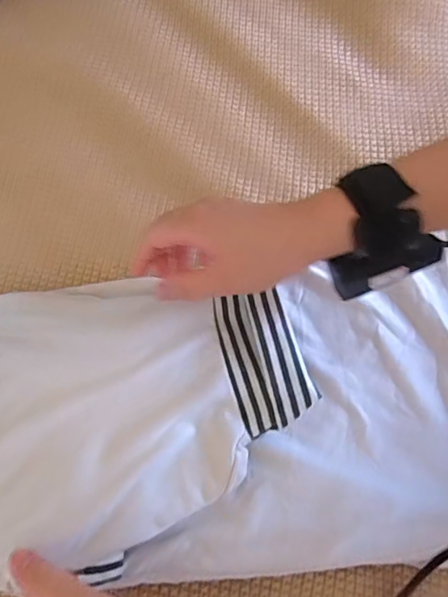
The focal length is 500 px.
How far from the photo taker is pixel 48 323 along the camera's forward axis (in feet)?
1.206

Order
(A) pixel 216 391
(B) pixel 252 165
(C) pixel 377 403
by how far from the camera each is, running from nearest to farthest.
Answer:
(A) pixel 216 391
(C) pixel 377 403
(B) pixel 252 165

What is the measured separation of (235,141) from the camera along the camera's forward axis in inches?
17.97

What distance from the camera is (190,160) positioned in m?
0.446

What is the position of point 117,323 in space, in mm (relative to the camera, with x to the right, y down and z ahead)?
(-81, 17, 375)

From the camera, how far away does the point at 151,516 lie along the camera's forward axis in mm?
351

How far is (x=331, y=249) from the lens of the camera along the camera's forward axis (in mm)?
304

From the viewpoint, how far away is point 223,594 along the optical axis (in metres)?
0.381

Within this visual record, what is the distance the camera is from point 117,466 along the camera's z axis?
34.8 cm

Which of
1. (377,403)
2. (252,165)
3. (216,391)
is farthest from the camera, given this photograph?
(252,165)

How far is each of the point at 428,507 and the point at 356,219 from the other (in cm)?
22.7

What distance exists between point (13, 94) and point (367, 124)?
33.9 centimetres

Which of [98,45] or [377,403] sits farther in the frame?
[98,45]

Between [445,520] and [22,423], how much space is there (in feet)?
0.992

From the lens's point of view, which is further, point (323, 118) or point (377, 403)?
point (323, 118)

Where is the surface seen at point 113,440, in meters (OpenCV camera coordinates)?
(-0.077, 0.095, 0.351)

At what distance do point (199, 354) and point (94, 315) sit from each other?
0.279 ft

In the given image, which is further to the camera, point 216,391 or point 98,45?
point 98,45

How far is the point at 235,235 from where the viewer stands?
309 millimetres

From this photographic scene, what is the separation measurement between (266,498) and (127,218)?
0.245 meters

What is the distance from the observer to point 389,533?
0.387 m

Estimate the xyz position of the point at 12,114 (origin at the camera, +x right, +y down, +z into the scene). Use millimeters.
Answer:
(-202, -175, 440)

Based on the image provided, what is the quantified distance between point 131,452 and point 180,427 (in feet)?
0.124
